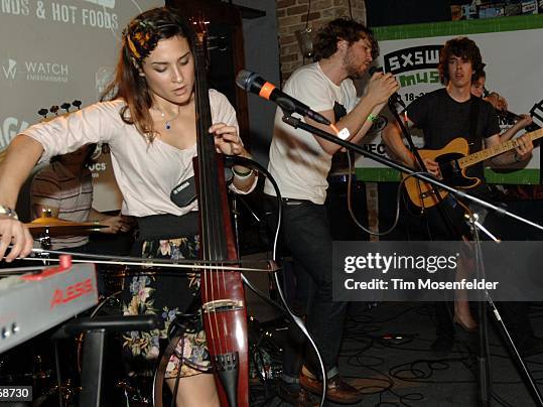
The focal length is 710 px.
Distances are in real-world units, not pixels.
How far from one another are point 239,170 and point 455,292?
2715mm

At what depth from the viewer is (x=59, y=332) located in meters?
1.26

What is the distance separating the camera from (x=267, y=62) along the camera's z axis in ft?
20.6

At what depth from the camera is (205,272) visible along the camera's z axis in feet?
5.93

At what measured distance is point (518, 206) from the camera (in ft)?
17.7

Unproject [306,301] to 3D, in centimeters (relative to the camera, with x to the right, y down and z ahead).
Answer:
(17, 48, 348)

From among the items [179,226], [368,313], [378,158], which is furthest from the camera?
[368,313]

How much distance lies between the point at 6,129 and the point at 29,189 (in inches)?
14.9

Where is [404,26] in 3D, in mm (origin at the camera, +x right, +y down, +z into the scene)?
(1002, -1332, 5313)

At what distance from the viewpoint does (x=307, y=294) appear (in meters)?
3.47

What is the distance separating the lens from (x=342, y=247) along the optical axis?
4.47 m

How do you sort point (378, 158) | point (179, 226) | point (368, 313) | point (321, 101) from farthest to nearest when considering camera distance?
point (368, 313) → point (321, 101) → point (179, 226) → point (378, 158)

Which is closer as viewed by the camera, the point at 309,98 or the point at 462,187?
the point at 309,98

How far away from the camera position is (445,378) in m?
3.66

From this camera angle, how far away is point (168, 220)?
6.95 ft

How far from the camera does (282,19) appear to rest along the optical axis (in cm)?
608

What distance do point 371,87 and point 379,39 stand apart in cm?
267

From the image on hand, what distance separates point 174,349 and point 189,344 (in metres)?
0.09

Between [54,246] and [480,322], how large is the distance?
2.21 meters

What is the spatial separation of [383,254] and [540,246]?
43.8 inches

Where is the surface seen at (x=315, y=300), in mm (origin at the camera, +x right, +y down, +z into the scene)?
(211, 463, 3364)

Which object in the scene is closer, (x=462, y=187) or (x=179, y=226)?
(x=179, y=226)

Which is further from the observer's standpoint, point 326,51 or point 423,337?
point 423,337
